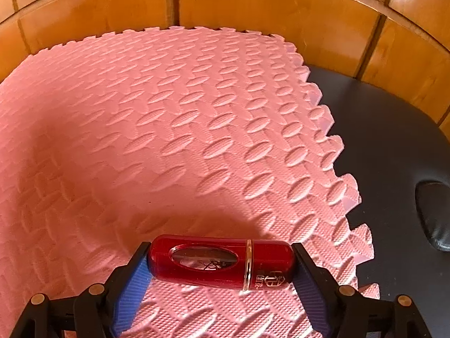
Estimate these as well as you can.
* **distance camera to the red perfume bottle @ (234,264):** 96 mm.
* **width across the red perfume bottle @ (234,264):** 24 mm.
